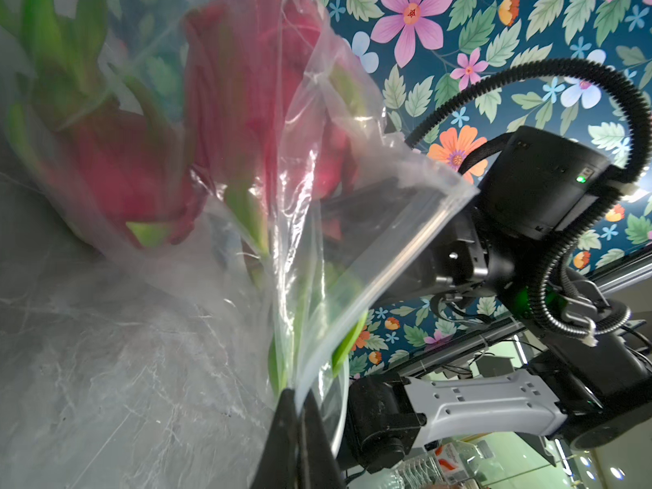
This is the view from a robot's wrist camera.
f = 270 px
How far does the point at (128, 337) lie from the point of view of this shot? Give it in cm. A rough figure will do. Depth: 21 cm.
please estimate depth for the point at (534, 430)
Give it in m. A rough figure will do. The depth is 0.34 m.
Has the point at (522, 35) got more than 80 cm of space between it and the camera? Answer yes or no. No.
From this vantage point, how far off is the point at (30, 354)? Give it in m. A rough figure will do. I'd say 0.15 m.
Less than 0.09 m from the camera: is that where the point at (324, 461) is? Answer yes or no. Yes.
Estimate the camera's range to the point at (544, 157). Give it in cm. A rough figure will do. The point at (544, 157) sits about 19 cm away.
